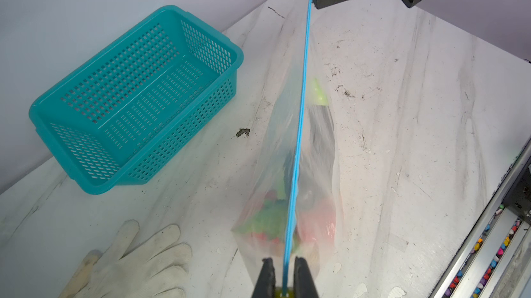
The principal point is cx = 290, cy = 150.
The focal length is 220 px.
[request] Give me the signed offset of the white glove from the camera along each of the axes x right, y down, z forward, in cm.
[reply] (-25.7, 22.1, 36.2)
